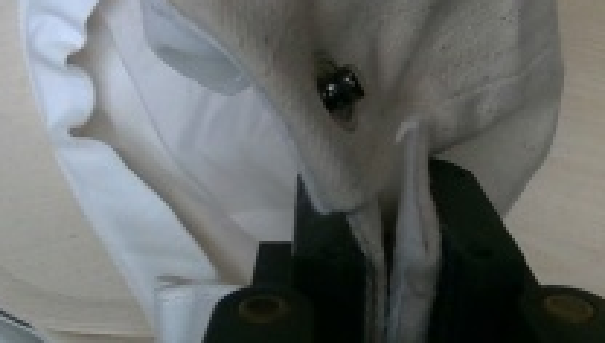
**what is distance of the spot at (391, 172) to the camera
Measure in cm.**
Depth: 9.2 centimetres.

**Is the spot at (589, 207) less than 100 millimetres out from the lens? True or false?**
False.

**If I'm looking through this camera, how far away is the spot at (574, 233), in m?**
0.259 metres, roughly.

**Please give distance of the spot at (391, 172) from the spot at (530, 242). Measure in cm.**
I'd say 19.1 centimetres.

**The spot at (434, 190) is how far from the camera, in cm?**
Approximately 9.4 centimetres.

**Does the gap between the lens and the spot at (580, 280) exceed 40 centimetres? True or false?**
False.

